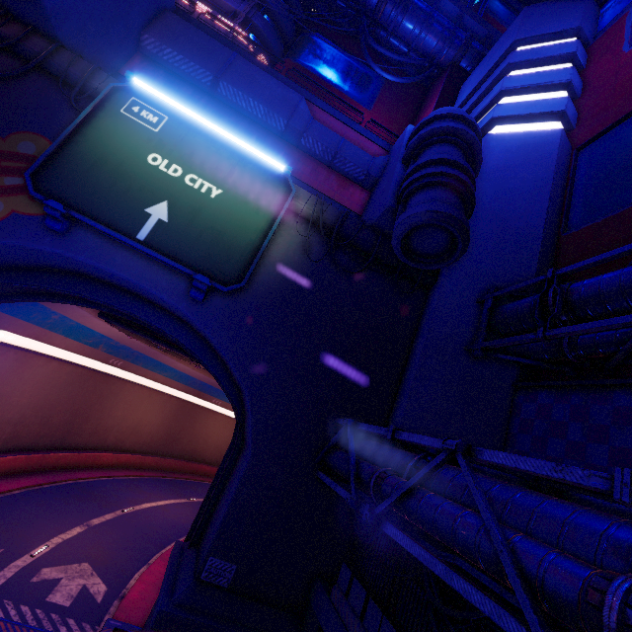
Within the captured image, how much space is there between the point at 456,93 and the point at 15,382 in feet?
129

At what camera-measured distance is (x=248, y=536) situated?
1034 centimetres

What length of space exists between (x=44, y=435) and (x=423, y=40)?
44327mm

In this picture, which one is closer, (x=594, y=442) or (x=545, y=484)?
(x=545, y=484)

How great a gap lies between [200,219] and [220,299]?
3.01 m

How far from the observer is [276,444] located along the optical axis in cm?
1124

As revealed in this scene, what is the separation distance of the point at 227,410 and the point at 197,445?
5668mm

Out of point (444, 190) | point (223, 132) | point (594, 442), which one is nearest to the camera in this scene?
point (594, 442)

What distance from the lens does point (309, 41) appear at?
30.6 metres

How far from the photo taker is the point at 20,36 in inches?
445

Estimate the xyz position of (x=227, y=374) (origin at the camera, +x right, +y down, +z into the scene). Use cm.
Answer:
(-384, 255, 1372)

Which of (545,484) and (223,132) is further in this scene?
(223,132)

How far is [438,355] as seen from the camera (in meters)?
12.6

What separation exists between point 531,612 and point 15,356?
80.9ft

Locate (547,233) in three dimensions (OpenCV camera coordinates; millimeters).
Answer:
(9876, -3517, 13477)

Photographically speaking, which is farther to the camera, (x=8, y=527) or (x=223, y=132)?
(x=8, y=527)

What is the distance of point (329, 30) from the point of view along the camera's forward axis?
103 feet

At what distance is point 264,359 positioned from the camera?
1178 cm

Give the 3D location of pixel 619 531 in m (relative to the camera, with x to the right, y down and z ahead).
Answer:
(4.03, 2.86, 4.19)

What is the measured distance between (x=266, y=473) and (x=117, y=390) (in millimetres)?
23599

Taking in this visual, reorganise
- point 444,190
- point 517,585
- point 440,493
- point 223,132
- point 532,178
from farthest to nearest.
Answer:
point 532,178
point 223,132
point 444,190
point 440,493
point 517,585

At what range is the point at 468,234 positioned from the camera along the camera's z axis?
1055 cm

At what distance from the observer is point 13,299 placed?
45.3 feet
